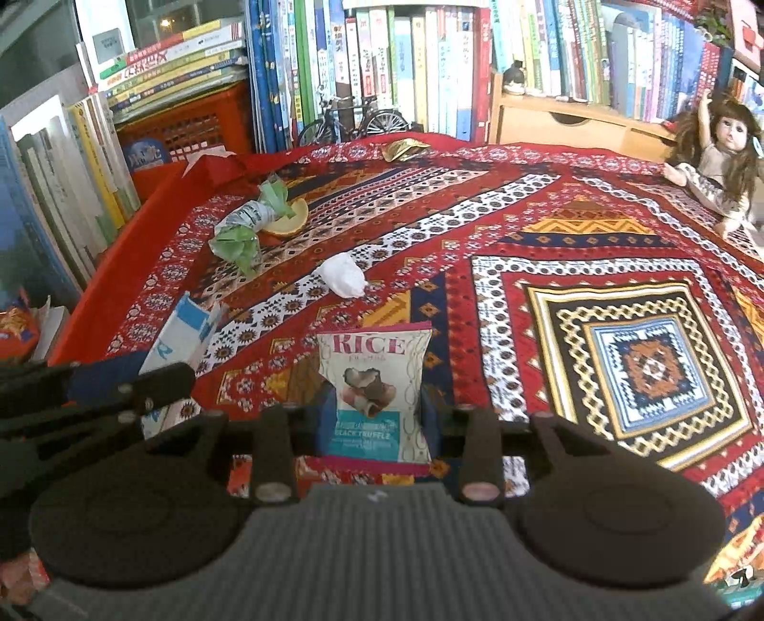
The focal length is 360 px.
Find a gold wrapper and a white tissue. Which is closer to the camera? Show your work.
Gold wrapper: pixel (404, 149), depth ≈ 47.4 cm
White tissue: pixel (343, 280), depth ≈ 28.9 cm
Comparison: 28.9 < 47.4
Closer to the camera: white tissue
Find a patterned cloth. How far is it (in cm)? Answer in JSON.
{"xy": [596, 249], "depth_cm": 34.1}
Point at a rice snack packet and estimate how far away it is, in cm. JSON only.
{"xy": [374, 387], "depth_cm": 14.1}
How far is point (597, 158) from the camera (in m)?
0.480
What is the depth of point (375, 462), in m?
0.127
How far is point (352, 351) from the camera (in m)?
0.152
